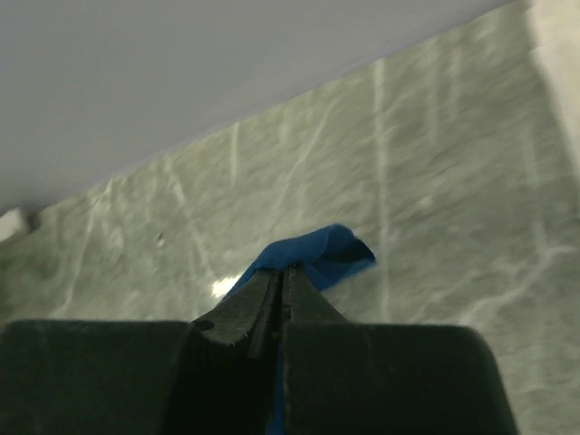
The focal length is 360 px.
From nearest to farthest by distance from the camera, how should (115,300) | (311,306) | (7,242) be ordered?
(311,306) → (115,300) → (7,242)

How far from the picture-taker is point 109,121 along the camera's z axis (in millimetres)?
302

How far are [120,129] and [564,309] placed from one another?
1.281 ft

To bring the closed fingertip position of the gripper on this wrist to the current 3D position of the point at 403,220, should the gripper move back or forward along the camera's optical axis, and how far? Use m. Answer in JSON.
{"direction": "forward", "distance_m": 0.153}

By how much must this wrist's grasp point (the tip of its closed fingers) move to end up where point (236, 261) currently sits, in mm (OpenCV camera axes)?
(-56, 27, 209)

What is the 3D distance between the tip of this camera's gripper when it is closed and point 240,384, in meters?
0.09

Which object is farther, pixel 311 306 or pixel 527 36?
pixel 527 36

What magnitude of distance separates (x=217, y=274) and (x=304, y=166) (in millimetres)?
142

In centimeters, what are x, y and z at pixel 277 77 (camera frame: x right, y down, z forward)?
(-1.6, -11.7, 30.1)

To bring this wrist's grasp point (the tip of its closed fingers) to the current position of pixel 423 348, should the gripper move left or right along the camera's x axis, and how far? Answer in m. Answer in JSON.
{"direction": "right", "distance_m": 0.017}

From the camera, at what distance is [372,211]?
1.022 feet

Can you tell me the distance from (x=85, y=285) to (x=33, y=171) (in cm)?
14.9

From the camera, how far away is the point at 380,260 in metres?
0.31

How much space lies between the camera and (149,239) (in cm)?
39.7

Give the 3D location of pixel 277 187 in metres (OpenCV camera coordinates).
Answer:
(-0.019, -0.027, 0.343)

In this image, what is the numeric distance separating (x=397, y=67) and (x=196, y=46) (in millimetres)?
169

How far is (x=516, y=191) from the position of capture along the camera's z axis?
273 millimetres

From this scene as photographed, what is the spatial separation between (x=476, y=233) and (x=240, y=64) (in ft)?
0.74

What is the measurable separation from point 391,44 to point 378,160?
3.78 inches

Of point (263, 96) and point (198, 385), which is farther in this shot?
point (263, 96)

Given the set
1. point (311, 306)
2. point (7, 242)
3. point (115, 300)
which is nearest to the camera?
point (311, 306)

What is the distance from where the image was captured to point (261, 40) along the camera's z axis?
0.25m

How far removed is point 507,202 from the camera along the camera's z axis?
10.83 inches

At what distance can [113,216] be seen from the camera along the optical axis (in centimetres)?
41.6

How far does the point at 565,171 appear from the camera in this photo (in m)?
0.26

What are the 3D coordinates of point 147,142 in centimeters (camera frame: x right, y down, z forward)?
(-15.2, -7.4, 35.9)

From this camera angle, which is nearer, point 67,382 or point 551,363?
point 67,382
